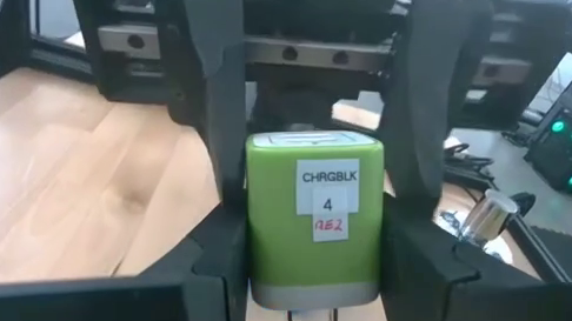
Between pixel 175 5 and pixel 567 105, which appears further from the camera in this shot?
pixel 567 105

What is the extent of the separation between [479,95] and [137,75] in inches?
5.92

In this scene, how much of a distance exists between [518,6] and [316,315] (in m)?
0.279

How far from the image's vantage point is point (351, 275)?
8.9 centimetres

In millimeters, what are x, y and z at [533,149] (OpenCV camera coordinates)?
(2243, -97, 3439)

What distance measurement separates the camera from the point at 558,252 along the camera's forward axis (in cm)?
227.0

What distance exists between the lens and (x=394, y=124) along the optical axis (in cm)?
12.0

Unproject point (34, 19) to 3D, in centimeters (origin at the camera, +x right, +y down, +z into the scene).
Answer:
(-34.1, -19.2, 50.6)

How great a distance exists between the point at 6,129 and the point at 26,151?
0.042 metres

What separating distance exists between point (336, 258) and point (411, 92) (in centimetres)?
5.5

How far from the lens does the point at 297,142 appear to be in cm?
9.0

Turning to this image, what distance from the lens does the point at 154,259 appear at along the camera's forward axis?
1.075 feet

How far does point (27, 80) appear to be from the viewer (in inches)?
19.15

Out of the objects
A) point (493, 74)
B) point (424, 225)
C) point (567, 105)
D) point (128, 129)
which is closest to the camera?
point (424, 225)

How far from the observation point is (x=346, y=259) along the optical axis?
0.088m

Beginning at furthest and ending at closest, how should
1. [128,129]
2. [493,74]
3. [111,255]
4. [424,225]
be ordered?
[128,129]
[111,255]
[493,74]
[424,225]

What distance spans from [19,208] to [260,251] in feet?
1.074

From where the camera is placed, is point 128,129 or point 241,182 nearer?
point 241,182

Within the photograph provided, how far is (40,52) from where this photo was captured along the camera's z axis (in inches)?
20.26

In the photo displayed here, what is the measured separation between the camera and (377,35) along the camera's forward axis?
15.4 cm

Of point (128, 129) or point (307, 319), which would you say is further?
point (128, 129)

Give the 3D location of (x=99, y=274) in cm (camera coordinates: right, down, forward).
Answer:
(-14.7, 9.0, 30.0)
